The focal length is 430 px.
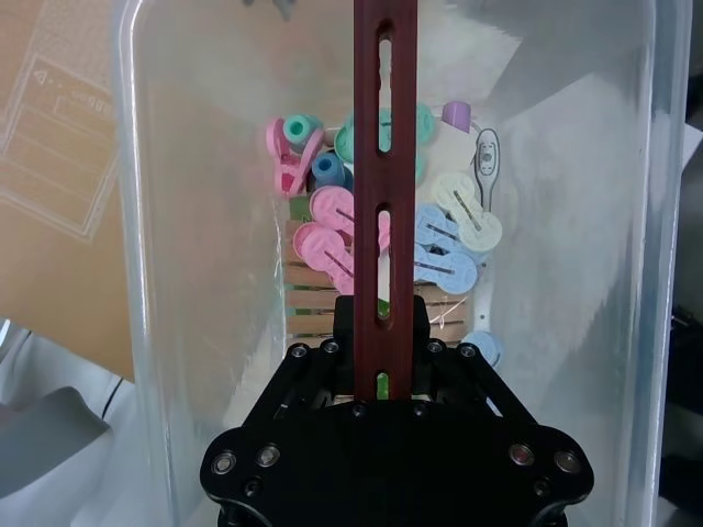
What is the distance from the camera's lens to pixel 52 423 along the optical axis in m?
0.501

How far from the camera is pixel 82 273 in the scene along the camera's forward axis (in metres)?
0.510

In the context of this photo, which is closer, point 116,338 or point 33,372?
point 116,338

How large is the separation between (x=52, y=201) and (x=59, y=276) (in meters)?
0.089

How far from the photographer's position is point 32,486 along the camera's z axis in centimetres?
46.3

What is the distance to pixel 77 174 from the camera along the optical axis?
494 millimetres

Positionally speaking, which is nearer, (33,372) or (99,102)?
(99,102)

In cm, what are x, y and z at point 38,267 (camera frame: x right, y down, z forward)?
(-37.2, 0.4, 51.1)

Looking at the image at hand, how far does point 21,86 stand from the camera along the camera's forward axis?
48.2 centimetres

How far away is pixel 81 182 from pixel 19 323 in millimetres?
191

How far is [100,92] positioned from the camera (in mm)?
478

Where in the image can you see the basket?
(197,220)

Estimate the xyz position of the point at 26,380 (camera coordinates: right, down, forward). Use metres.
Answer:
(-0.492, 0.177, 0.650)

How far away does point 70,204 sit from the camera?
500 mm

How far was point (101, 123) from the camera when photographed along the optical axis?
484mm

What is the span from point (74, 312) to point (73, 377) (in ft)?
0.684
